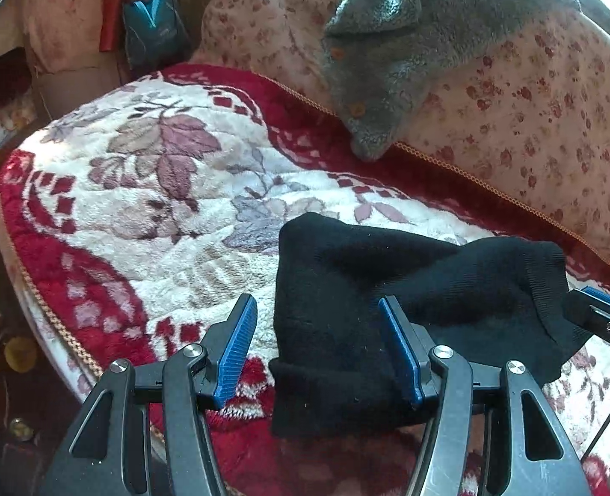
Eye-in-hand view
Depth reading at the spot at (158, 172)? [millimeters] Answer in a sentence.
The camera is separated from the spot at (158, 172) by 261 mm.
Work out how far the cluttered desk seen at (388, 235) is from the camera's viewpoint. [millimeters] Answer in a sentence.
I don't see a cluttered desk.
